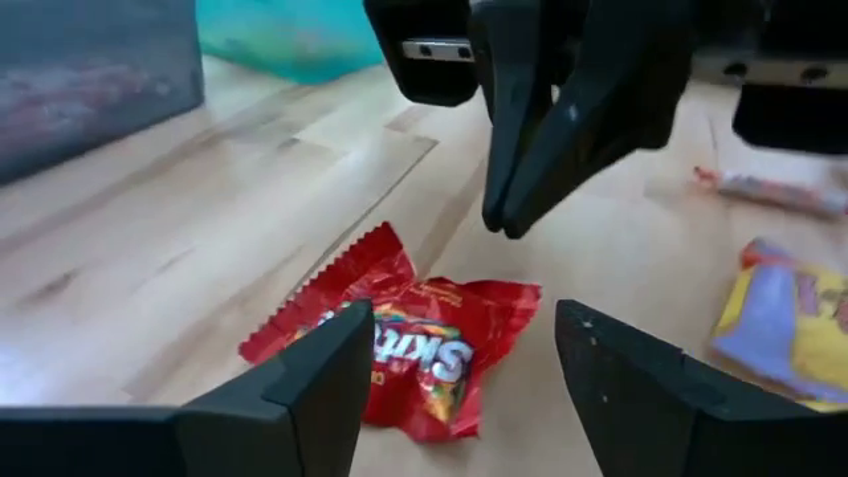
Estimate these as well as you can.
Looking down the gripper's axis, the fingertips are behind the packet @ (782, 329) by 3.6 centimetres.
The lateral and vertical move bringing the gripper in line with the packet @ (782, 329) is 11.7 centimetres right and 2.6 centimetres down.
